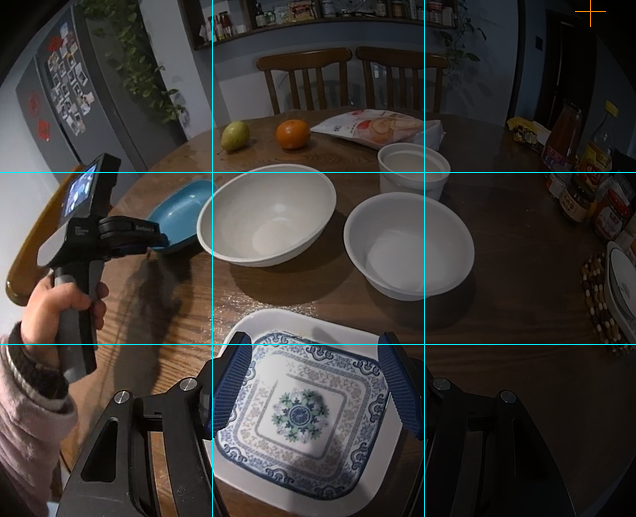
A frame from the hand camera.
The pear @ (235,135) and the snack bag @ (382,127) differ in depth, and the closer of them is the snack bag.
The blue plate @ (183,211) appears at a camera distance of 32.9 cm.
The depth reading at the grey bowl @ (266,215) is 27.8 cm.
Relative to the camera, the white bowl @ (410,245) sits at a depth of 23.9 cm.
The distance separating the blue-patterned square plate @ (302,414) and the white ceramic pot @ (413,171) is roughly 28.2 cm.
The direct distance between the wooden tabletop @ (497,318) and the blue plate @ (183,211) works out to 42.6 cm.
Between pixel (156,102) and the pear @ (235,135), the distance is 100.4 cm.
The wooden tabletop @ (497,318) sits 18.5 cm from the camera.
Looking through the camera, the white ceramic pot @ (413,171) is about 26.5 cm away.
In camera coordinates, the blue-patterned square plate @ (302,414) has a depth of 16.1 cm.
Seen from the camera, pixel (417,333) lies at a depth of 19.3 cm.
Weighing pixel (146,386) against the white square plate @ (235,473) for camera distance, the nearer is the white square plate @ (235,473).
